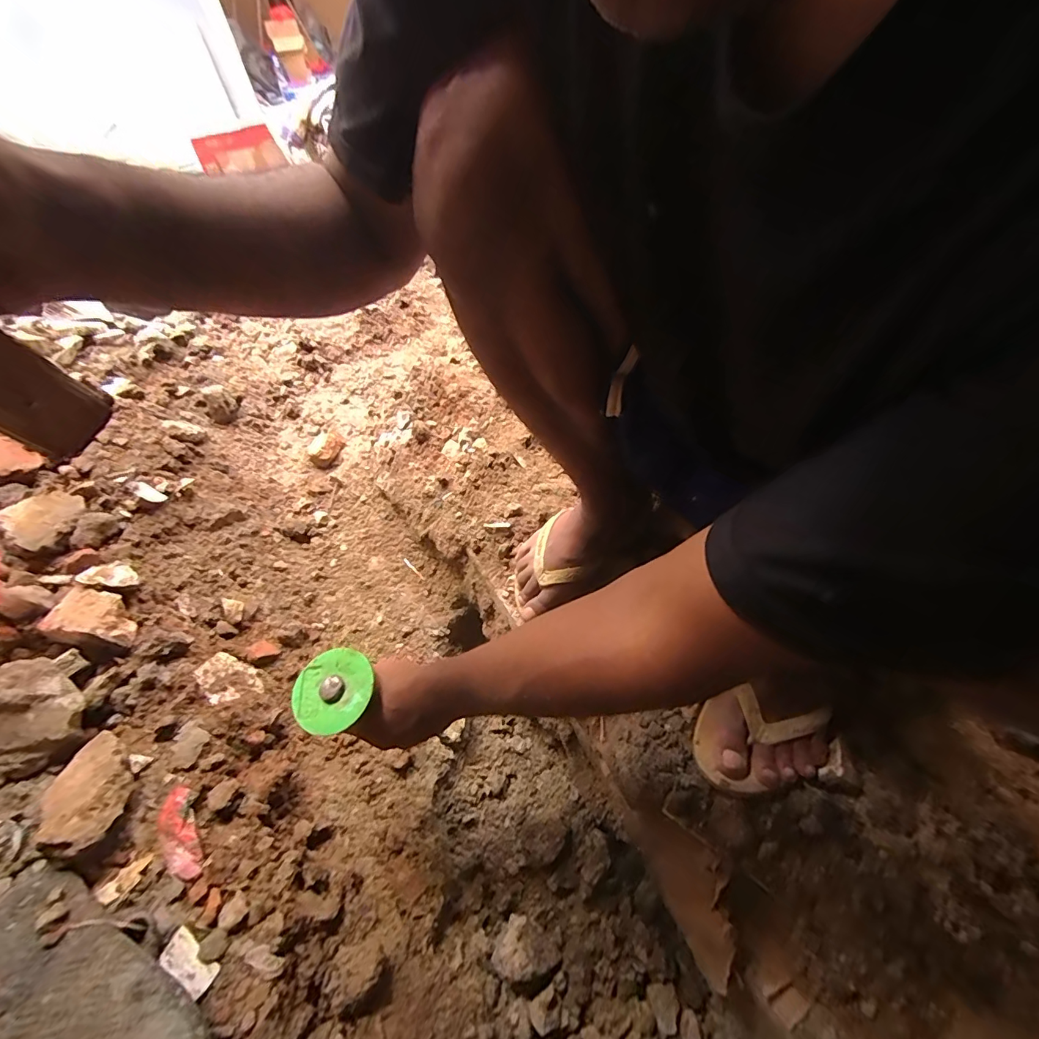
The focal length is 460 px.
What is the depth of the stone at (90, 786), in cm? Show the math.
Opposite edges: (122, 743), (38, 847)
Physical size ≈ 13.1 cm
Apparent size = √((122 − 38)² + (847 − 743)²) = 134 px
Distance from the camera = focal length × physical size / apparent size = 460 × 13.1 / 134 = 45.0 cm
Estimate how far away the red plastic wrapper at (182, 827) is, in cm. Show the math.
Opposite edges: (173, 787), (192, 881)
Physical size ≈ 9.3 cm
Apparent size = √((192 − 173)² + (881 − 787)²) = 96 px
Distance from the camera = focal length × physical size / apparent size = 460 × 9.3 / 96 = 44.6 cm
